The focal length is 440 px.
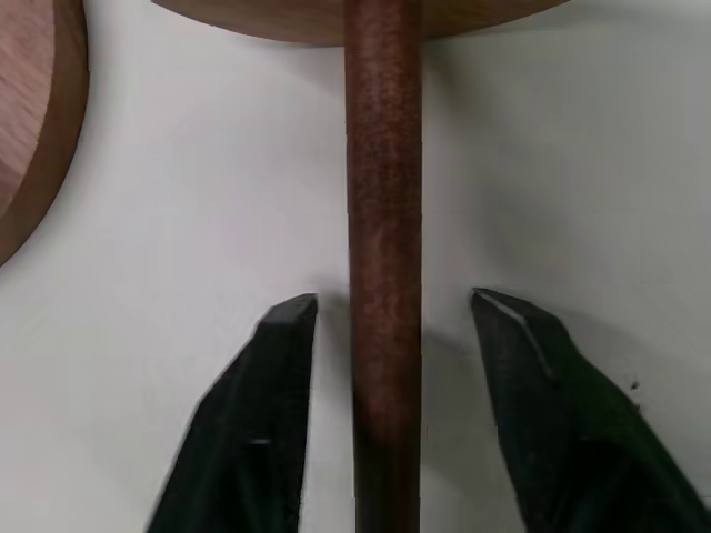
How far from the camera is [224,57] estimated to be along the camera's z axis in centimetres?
12.2

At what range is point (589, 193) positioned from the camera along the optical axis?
0.102 metres

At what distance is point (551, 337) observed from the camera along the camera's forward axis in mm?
74

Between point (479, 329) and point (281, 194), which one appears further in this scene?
point (281, 194)

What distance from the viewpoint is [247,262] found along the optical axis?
121mm

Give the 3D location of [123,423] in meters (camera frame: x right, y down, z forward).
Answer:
(-0.069, 0.048, 0.130)

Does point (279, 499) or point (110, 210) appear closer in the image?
point (279, 499)

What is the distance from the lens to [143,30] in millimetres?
125

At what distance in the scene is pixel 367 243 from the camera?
7.8 cm

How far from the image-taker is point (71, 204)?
13.0 centimetres

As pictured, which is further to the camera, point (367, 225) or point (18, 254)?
point (18, 254)

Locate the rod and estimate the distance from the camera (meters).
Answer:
[383,221], 0.077 meters

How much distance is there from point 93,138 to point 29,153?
0.056ft

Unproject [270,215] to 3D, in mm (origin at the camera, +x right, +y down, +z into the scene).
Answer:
(-22, -13, 120)

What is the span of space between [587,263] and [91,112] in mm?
142

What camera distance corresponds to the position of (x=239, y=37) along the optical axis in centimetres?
12.0

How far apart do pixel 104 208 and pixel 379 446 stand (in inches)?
4.14

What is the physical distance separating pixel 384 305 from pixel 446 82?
0.190 feet
